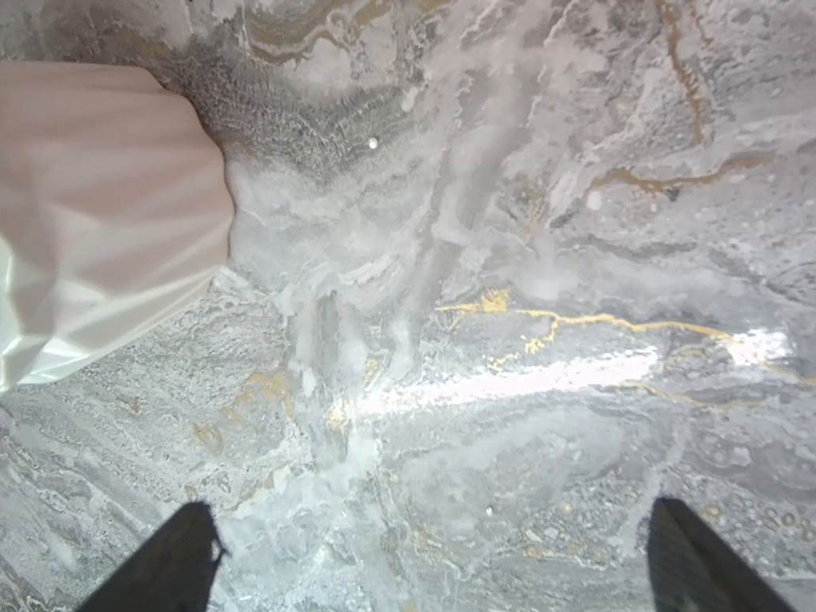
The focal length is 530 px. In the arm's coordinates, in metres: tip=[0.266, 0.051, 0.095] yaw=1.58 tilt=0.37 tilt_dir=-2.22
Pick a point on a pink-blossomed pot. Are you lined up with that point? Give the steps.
Pink-blossomed pot: at (84, 162)
Spot straight below the gripper: (504, 331)
Offset right in the picture ~ -0.106 m
Offset up in the picture ~ 0.054 m
Picture right, in the arm's axes = (cos(yaw), sin(yaw)) = (cos(1.58), sin(1.58)) = (-0.009, 1.000)
Picture up, in the arm's axes = (-sin(yaw), cos(yaw)) = (-1.000, -0.009)
Move = offset right * picture right + offset up * picture up = -0.106 * (-0.009, 1.000) + 0.054 * (-1.000, -0.009) = (-0.053, -0.106) m
Target = tip + move = (0.266, 0.051) + (-0.053, -0.106) = (0.213, -0.055) m
Distance to move = sqrt((-0.053)**2 + (-0.106)**2) = 0.119 m
Lined up (within 0.02 m)? 0.119 >= 0.02, so no
